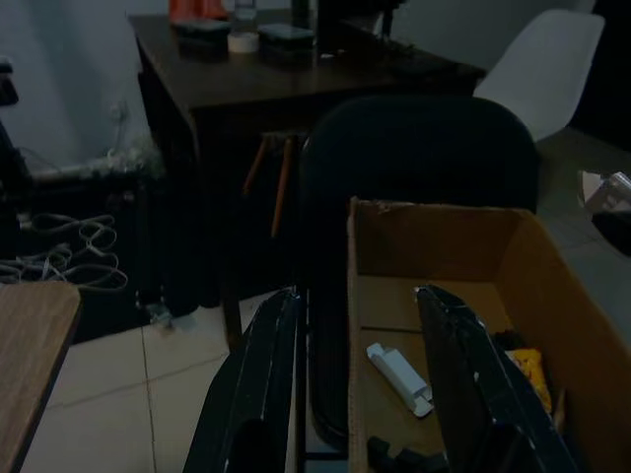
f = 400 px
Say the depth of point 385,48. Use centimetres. Somewhere near 104.5cm.
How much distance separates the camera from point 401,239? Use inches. 27.9in, roughly.
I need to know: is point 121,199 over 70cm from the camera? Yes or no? yes
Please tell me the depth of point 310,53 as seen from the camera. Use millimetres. Maybe 995mm.
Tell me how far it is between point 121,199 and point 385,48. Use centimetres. Just about 108.8cm.
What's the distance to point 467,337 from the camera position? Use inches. Looks like 3.2in.
